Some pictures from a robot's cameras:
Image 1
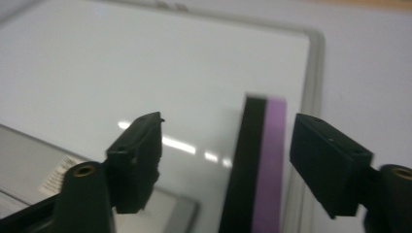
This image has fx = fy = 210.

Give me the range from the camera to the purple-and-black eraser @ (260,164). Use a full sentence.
Relative to the camera, the purple-and-black eraser @ (260,164) sits at a depth of 116 millimetres.
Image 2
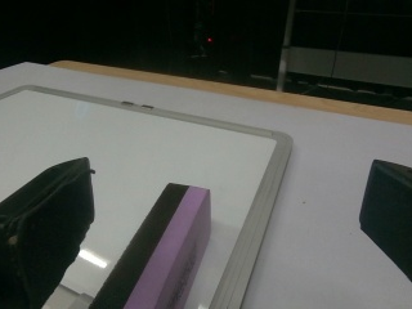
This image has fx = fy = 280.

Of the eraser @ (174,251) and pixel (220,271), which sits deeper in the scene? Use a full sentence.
Looking at the eraser @ (174,251) and pixel (220,271), the one further back is pixel (220,271).
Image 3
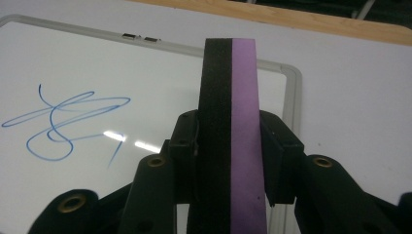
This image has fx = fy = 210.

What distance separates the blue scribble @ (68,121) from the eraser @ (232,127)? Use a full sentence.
The 3D distance between the blue scribble @ (68,121) and the eraser @ (232,127) comes to 195 millimetres.
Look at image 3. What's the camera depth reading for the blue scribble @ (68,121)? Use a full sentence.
Looking through the camera, the blue scribble @ (68,121) is about 215 millimetres away.
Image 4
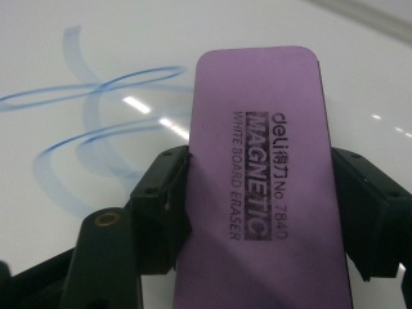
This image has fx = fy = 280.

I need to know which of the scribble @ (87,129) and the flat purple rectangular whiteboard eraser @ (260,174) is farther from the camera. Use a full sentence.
Of the scribble @ (87,129) and the flat purple rectangular whiteboard eraser @ (260,174), the one sitting further away is the scribble.
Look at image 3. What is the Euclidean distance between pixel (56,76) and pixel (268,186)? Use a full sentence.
A string stretched from pixel (56,76) to pixel (268,186) would measure 277 millimetres.
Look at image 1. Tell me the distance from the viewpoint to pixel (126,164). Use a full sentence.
The distance between the camera and pixel (126,164) comes out to 67 millimetres.
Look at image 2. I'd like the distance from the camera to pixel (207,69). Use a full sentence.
From where the picture was taken, pixel (207,69) is about 2151 millimetres away.
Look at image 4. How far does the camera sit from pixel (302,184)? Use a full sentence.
From the lens, pixel (302,184) is about 79 millimetres away.
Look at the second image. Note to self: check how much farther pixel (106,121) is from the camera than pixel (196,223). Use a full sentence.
Along the optical axis, pixel (106,121) is offset behind pixel (196,223) by 196 millimetres.
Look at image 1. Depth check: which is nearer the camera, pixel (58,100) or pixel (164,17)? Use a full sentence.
In the depth comparison of pixel (58,100) and pixel (164,17), the closer one is pixel (58,100).
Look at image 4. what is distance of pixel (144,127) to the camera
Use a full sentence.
Pixel (144,127) sits 138 millimetres from the camera.
